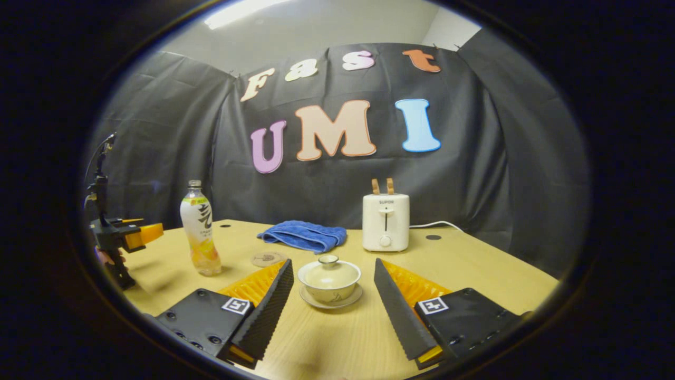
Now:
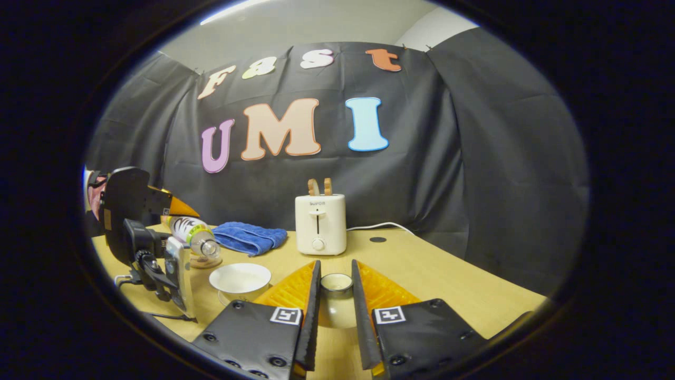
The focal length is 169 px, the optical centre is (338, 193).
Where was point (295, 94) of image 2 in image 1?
[344, 96]
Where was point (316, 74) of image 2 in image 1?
[360, 76]
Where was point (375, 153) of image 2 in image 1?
[429, 154]
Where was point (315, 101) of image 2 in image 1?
[366, 103]
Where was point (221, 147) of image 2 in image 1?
[273, 148]
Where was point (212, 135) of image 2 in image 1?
[262, 137]
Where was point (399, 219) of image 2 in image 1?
[451, 218]
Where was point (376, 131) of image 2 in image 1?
[428, 132]
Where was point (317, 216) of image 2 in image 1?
[386, 214]
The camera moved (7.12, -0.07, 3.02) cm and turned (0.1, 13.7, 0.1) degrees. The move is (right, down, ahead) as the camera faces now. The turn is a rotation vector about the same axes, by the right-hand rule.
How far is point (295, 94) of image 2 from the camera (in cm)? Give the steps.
In image 1: (344, 96)
Lens distortion: too large to triangulate
Estimated depth ≈ 68.4 cm
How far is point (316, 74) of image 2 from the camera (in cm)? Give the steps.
In image 1: (360, 76)
Lens distortion: too large to triangulate
Estimated depth ≈ 68.3 cm
